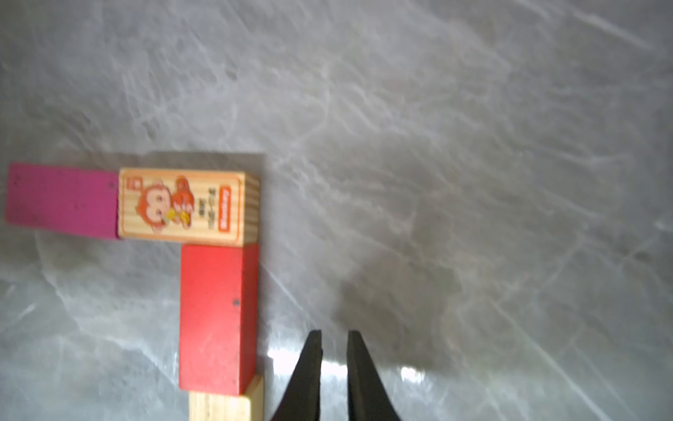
What's the distance from my viewpoint to point (547,401)? Report lengths in m. -> 0.101
what is distance between point (82,406) and point (476,140)
Report lengths in m. -> 0.237
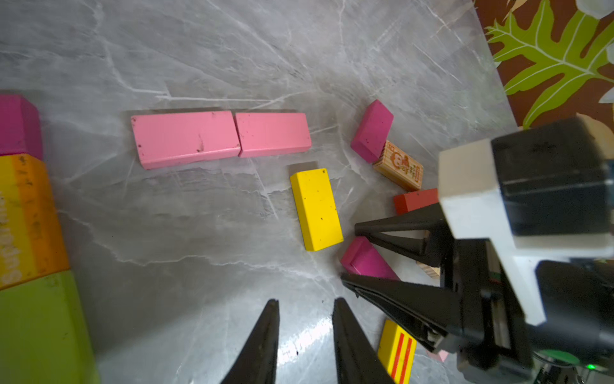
What's the distance from my viewpoint to point (490,338)? Report lengths in m. -> 0.116
what is distance between point (264,176) and point (535,246)
Report lengths in m. -> 0.156
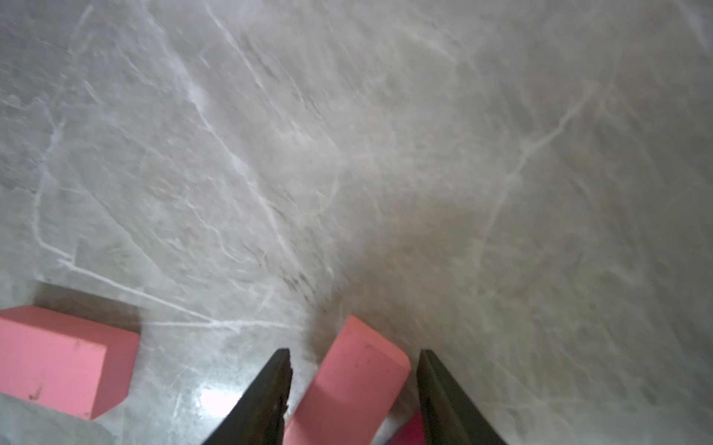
What's the distance from my viewpoint to point (299,153)? Report lengths in m. -> 0.117
what is distance between point (99,25) and point (299,153)
Report lengths in m. -> 0.128
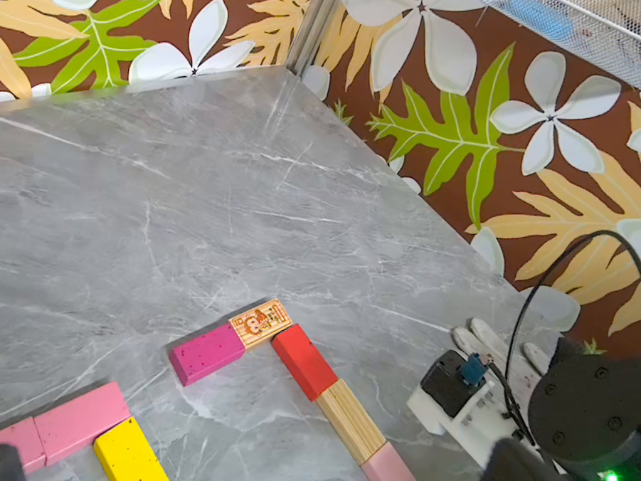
What's the distance from my viewpoint to point (616,136)? Report lengths in m. -> 0.620
what is distance between point (417,96) and point (329,67)
Report lengths in m. -> 0.174
